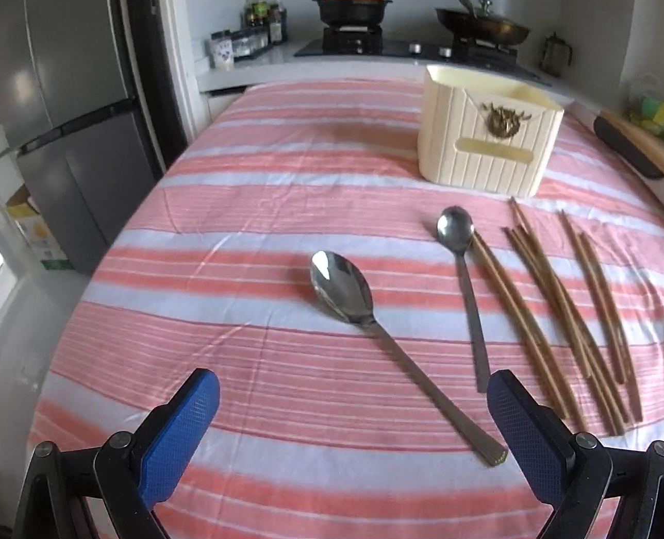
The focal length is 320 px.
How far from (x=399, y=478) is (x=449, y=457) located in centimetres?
3.3

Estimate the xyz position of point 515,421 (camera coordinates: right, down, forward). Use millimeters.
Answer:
(56, 47, 78)

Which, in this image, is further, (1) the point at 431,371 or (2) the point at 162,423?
(1) the point at 431,371

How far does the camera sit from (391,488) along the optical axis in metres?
0.149

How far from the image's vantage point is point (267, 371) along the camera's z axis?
0.679ft

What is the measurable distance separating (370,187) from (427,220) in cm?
7.9

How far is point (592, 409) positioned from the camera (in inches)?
6.32

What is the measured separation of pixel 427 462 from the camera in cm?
15.8

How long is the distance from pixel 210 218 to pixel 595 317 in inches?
15.81

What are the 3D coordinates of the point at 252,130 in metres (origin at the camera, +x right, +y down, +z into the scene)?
(-0.132, -0.227, 0.475)

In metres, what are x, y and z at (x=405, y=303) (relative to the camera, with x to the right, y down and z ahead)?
(0.057, 0.026, 0.242)

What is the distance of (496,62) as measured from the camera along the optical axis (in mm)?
727

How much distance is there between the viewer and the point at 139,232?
319 mm

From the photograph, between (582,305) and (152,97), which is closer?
(582,305)

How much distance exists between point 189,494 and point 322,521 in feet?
0.272

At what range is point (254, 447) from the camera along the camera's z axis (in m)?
0.170

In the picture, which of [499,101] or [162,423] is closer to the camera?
[162,423]

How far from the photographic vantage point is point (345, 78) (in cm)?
66.5

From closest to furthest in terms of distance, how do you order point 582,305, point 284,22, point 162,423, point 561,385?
point 162,423 → point 561,385 → point 582,305 → point 284,22

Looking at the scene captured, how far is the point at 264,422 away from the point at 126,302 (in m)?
0.177

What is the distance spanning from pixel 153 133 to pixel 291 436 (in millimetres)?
885

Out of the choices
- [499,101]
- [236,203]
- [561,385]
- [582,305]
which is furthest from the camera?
[236,203]

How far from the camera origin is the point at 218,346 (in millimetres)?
221
